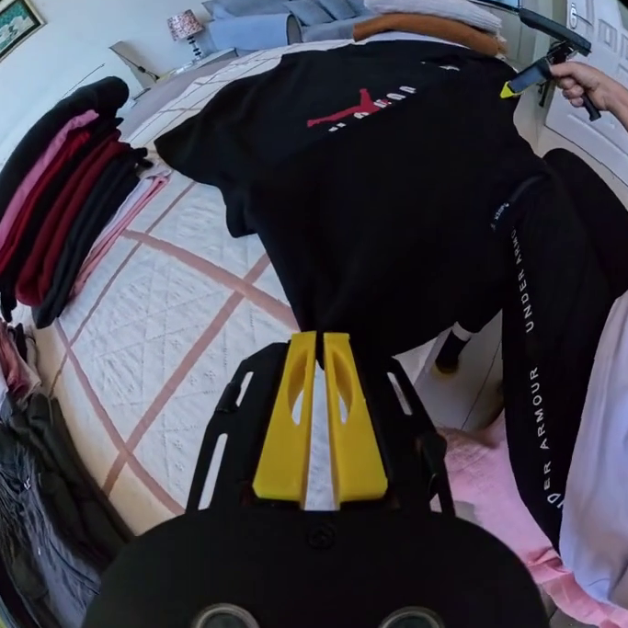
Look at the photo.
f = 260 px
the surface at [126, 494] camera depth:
14.6 cm
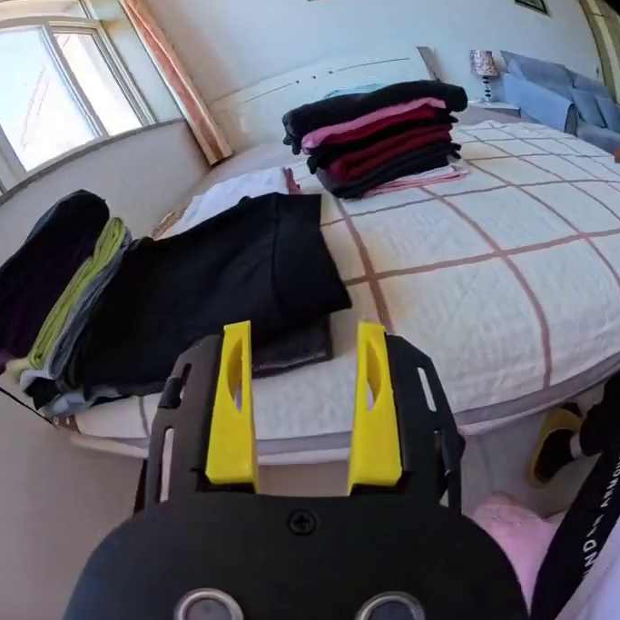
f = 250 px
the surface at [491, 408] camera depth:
18.7 cm
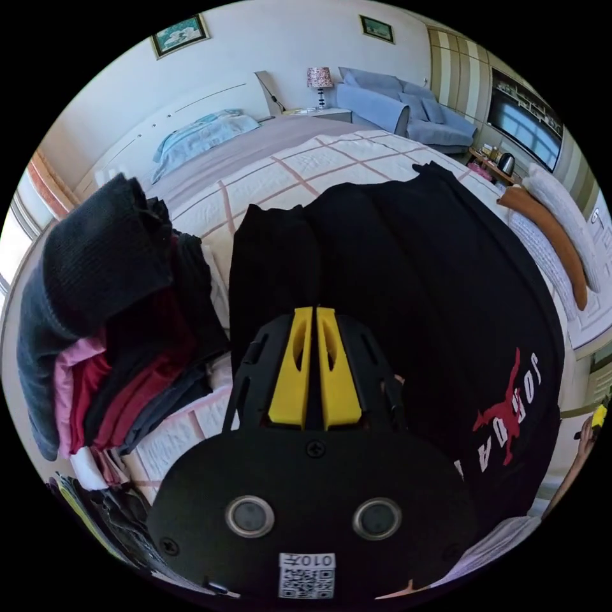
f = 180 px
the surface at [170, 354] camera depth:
9.7 cm
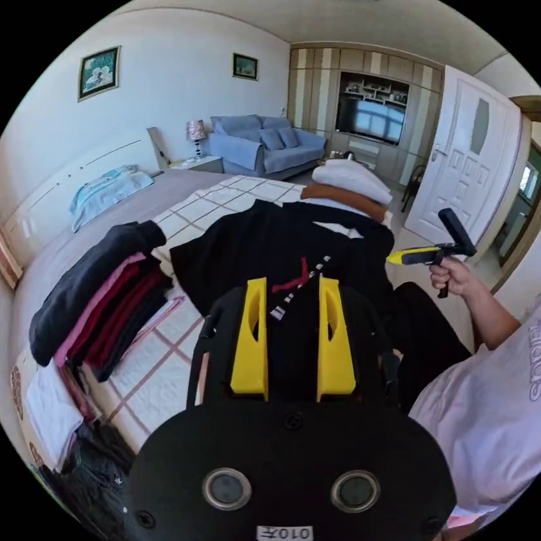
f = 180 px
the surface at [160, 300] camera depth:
36.0 cm
